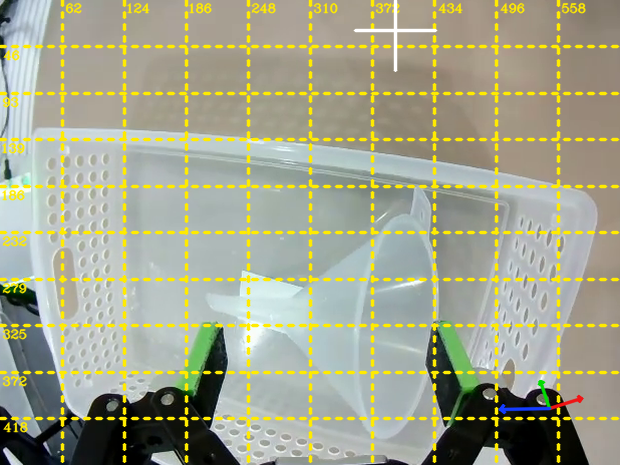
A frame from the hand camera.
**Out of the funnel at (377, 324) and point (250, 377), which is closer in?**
The funnel at (377, 324).

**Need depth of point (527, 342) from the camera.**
About 13.4 centimeters.

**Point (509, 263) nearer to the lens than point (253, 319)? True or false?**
True.

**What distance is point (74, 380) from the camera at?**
About 21.5 centimeters.

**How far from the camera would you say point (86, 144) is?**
About 19.7 centimeters.

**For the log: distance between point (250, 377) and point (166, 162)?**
About 16.7 centimeters.

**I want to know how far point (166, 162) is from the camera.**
About 23.8 centimeters.

